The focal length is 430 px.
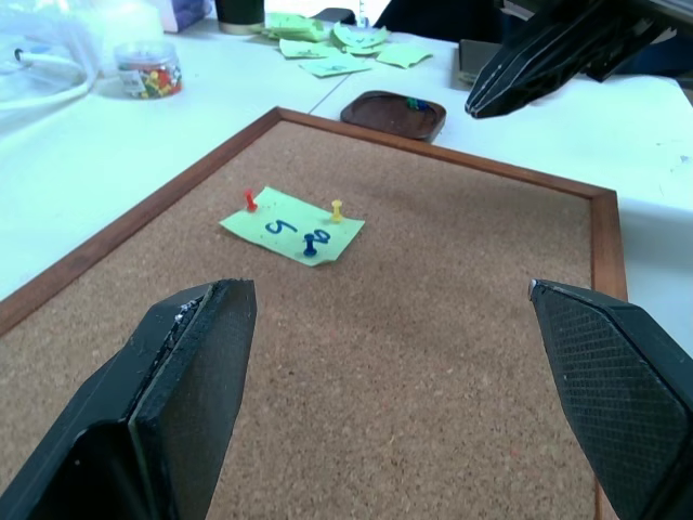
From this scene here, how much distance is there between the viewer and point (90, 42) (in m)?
0.421

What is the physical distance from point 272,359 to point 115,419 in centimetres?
14.8

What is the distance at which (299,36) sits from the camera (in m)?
0.578

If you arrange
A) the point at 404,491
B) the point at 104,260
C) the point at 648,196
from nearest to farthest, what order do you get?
the point at 404,491 < the point at 104,260 < the point at 648,196

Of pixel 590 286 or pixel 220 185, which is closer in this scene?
pixel 590 286

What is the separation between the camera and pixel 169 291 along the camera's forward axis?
22.6 centimetres

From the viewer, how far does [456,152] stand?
35.4 centimetres

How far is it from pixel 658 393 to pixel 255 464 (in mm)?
144

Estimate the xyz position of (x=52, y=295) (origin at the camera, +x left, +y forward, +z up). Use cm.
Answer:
(15.1, 21.9, -1.5)

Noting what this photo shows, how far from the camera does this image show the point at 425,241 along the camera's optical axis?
27.1cm

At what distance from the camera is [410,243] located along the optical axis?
0.268 metres

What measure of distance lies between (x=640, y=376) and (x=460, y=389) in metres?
0.136

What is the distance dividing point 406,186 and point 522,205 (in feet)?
0.278

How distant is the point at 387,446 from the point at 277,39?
582 millimetres

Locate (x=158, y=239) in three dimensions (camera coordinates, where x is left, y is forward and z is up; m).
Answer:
(0.111, 0.255, 0.016)

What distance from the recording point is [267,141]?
1.159 feet

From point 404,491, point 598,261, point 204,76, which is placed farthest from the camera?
point 204,76

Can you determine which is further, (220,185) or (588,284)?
(220,185)

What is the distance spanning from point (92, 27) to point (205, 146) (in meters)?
0.200

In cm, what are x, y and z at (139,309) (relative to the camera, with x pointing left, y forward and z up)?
(10.4, 21.6, -2.2)

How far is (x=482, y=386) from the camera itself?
0.644 ft

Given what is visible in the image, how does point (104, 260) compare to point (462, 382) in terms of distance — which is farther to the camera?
point (104, 260)

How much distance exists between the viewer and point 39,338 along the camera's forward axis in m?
0.201
